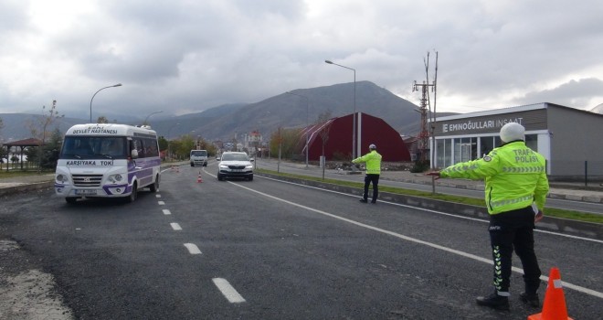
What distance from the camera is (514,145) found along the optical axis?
506cm

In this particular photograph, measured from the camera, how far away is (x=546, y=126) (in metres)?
32.9

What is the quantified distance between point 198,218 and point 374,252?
524 cm

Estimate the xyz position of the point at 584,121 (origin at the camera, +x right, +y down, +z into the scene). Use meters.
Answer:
(19.26, -2.64, 34.09)

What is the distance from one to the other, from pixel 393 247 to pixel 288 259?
1940 mm

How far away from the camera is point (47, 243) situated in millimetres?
8297

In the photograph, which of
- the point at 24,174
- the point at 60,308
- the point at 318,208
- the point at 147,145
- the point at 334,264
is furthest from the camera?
the point at 24,174

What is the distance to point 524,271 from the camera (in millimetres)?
5012

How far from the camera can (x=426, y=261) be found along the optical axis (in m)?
6.95

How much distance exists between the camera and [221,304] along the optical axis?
16.2 ft

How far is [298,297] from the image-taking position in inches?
203

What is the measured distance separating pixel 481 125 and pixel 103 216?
33810 mm

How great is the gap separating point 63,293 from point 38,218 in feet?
23.8

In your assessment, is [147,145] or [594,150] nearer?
[147,145]

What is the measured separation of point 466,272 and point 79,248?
577cm

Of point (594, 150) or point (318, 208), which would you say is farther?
point (594, 150)

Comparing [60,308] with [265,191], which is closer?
[60,308]

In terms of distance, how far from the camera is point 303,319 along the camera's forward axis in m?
4.50

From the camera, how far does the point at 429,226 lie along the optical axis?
10609 mm

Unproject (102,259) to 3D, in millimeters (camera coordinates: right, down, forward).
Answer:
(-2793, 1393, 7035)

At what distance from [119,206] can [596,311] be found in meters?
12.3

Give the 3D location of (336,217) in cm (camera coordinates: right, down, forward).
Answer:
(84, 136, 1196)

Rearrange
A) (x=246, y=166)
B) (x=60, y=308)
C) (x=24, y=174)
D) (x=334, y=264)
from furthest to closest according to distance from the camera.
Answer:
(x=24, y=174), (x=246, y=166), (x=334, y=264), (x=60, y=308)
